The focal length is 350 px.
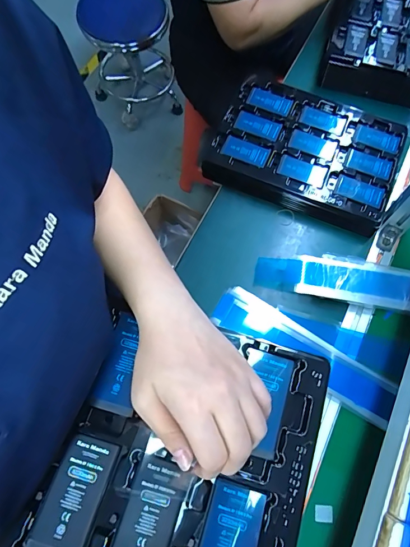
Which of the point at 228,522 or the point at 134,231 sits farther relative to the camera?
the point at 134,231

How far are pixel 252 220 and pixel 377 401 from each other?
365 mm

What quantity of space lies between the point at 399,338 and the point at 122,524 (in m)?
0.478

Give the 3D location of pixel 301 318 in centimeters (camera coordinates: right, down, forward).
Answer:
(16.2, 7.4, 56.7)

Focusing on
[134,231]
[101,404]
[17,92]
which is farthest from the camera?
[134,231]

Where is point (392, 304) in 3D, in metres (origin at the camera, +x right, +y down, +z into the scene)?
(0.304, 0.050, 0.534)

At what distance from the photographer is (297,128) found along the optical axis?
641 millimetres

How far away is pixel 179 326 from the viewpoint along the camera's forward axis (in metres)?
0.287

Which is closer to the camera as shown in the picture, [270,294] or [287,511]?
[287,511]

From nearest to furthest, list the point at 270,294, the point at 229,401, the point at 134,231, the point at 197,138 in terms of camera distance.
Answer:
the point at 229,401
the point at 134,231
the point at 270,294
the point at 197,138

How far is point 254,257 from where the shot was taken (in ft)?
2.021

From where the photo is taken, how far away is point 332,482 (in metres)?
0.516

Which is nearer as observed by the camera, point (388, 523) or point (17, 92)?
point (17, 92)

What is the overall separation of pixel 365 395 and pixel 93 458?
1.318ft

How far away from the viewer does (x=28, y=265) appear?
215 mm

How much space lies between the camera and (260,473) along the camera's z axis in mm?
291

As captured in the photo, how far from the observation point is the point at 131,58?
149.2cm

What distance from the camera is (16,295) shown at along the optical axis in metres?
0.212

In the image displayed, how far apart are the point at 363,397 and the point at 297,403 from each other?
0.880 feet

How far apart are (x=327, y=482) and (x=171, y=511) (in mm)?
345

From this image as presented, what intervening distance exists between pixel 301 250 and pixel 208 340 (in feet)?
1.235

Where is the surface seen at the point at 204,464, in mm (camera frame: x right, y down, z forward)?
(1, 131, 240)

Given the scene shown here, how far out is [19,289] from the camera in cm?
21.3
